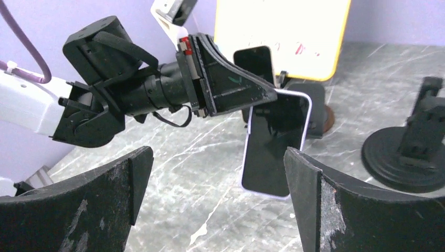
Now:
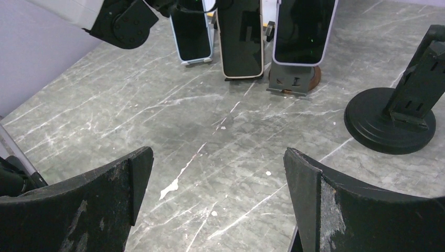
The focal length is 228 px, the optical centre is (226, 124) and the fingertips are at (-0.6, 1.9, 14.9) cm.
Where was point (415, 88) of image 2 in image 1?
[417, 135]
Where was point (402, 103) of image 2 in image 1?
[408, 148]
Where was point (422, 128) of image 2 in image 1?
[431, 171]
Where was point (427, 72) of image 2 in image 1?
[425, 122]
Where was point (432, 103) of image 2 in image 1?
[436, 148]
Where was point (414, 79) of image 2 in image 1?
[415, 127]
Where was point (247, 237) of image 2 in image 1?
out of view
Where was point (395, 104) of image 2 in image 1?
[403, 148]
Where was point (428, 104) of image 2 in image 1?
[432, 149]
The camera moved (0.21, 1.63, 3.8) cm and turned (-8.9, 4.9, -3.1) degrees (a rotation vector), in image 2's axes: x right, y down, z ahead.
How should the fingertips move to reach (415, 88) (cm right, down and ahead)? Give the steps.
Same point in image 1: (417, 135)
Lens distortion: small
Without the rotation = (417, 135) rotated by (8.9, -4.9, 3.1) degrees = (386, 109)
Shift in x = 386 - 415 = -29 px
Pixels from centre = 386 - 226 = 160 px
Depth = (focal length * move right - pixels from centre * move ahead) / shift = (228 * 0.21 - 160 * 3.8) / (-29) = (47.88 - 608) / (-29) = -560.12 / (-29) = 19.3 cm
Right of the camera ~ 16.2 cm
Down from the camera ~ -3.1 cm
From the fingertips = (right, down, depth) - fingertips = (16.2, -3.1, 19.3) - (-0.6, 1.9, 14.9) = (16.8, -5.0, 4.4) cm
Between the fingers? no
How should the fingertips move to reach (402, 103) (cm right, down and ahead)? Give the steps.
Same point in image 1: (408, 148)
Lens distortion: small
Without the rotation = (408, 148) rotated by (8.9, -4.9, 3.1) degrees = (376, 121)
Shift in x = 376 - 402 = -26 px
Pixels from centre = 376 - 226 = 150 px
Depth = (focal length * move right - pixels from centre * move ahead) / shift = (228 * 0.21 - 150 * 3.8) / (-26) = (47.88 - 570) / (-26) = -522.12 / (-26) = 20.1 cm
Right of the camera ~ 15.7 cm
Down from the camera ~ -1.9 cm
From the fingertips = (right, down, depth) - fingertips = (15.7, -1.9, 20.1) - (-0.6, 1.9, 14.9) = (16.3, -3.8, 5.2) cm
Between the fingers? no
